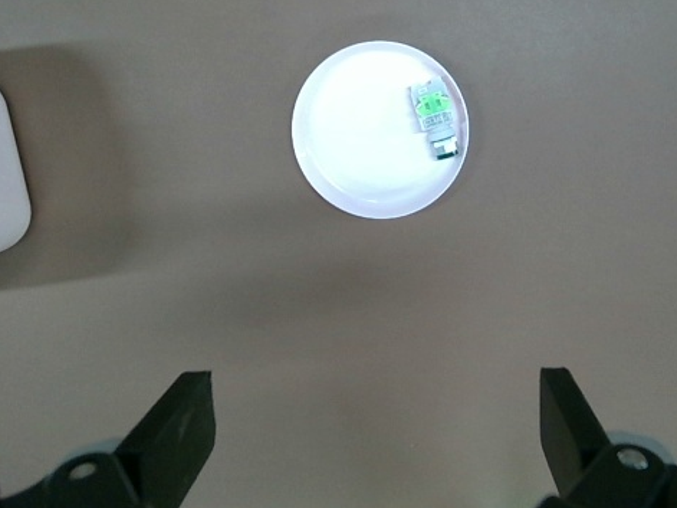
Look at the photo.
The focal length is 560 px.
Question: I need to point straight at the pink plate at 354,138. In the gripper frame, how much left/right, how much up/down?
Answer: left: 4.7 cm, up: 5.1 cm

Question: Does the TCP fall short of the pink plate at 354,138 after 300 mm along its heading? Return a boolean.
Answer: true

